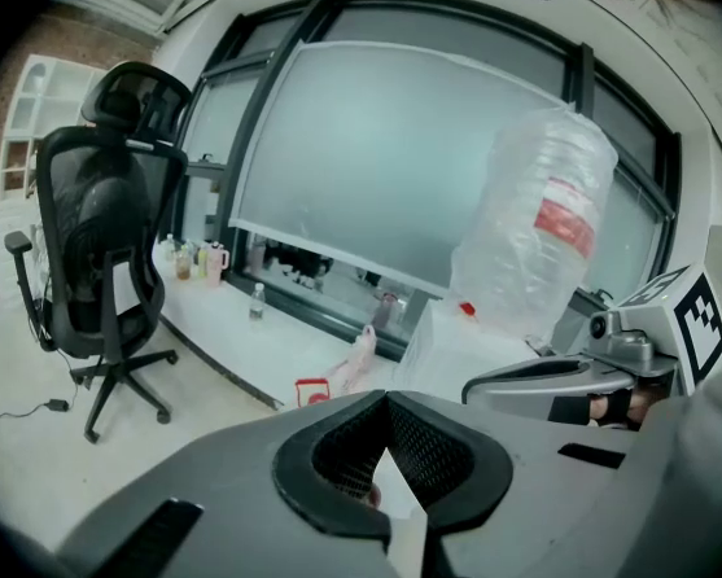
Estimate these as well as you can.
[INFO] pixel (436, 380) camera range: 302 mm
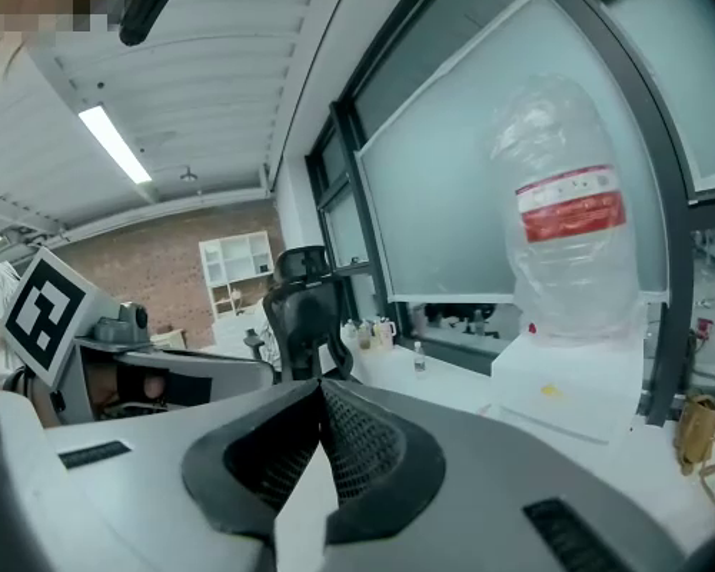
[INFO] pixel (233, 135) camera range: 1847 mm
